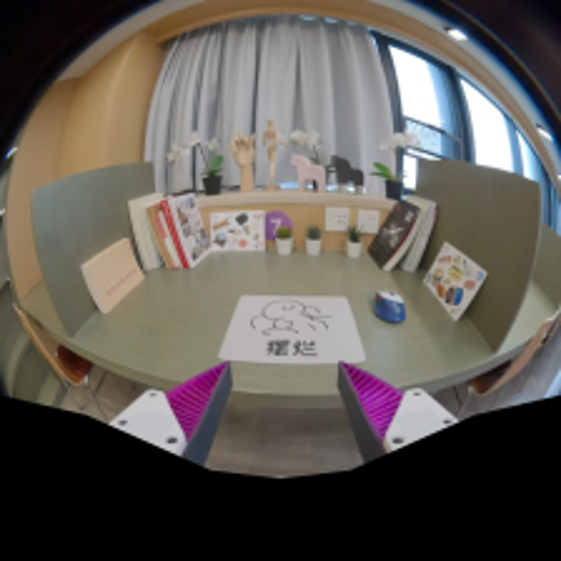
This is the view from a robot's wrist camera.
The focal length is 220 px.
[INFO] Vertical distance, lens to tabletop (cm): 29.0
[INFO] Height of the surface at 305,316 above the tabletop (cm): 0.0
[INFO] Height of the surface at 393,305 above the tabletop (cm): 3.4
